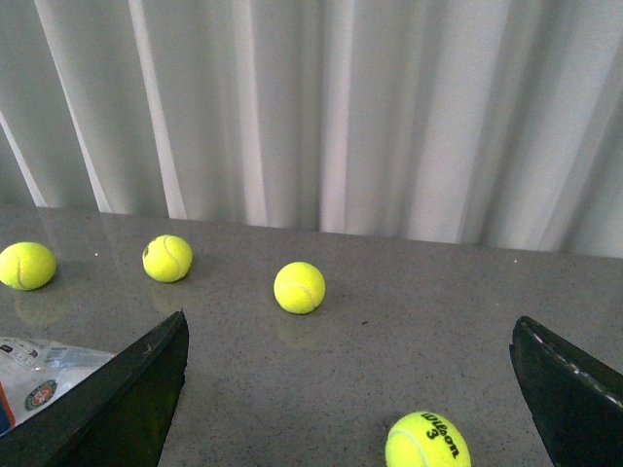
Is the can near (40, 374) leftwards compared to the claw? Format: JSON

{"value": true}

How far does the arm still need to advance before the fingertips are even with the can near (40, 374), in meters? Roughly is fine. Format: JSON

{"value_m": 0.16}

